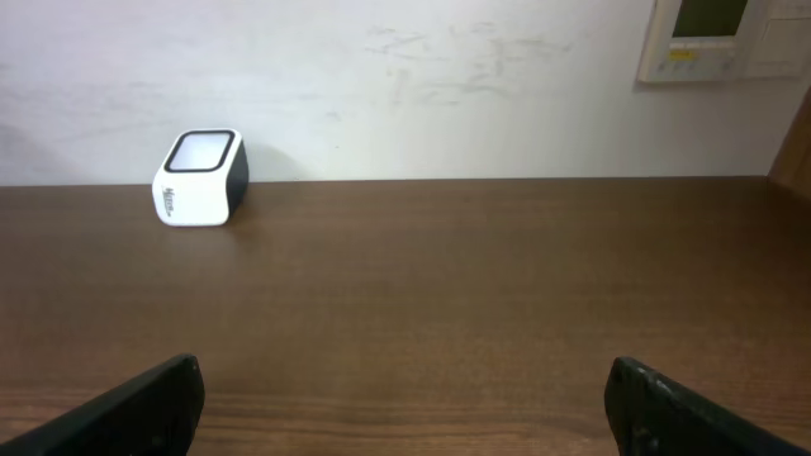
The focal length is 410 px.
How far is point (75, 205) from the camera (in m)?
0.572
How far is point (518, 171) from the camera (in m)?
0.629
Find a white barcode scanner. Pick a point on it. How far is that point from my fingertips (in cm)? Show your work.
Where the fingertips would meet: at (400, 377), depth ≈ 9.5 cm
White barcode scanner: at (200, 177), depth ≈ 49.2 cm
Forward = object depth − fingertip depth = 49.2 − 9.5 = 39.7 cm
Right of the fingertips ≈ -24.1 cm
Down from the fingertips ≈ -9.3 cm
Straight-line distance = √(forward² + right² + down²) = √(39.7² + (-24.1)² + (-9.3)²) = 47.4 cm
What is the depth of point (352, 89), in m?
0.569
